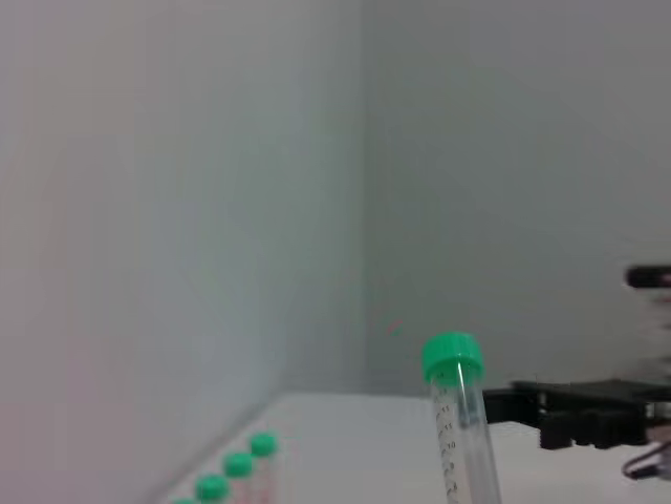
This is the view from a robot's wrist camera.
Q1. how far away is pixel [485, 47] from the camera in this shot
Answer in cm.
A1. ~113.7 cm

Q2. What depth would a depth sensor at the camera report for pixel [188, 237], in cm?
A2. ~74.0 cm

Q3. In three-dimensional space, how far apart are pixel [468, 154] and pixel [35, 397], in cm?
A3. ~85.1 cm

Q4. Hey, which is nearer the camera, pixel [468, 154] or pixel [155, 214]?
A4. pixel [155, 214]

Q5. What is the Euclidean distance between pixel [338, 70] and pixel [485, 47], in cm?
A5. ~26.4 cm

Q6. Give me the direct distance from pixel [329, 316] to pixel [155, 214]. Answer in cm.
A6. ~49.7 cm

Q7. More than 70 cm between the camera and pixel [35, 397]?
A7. no

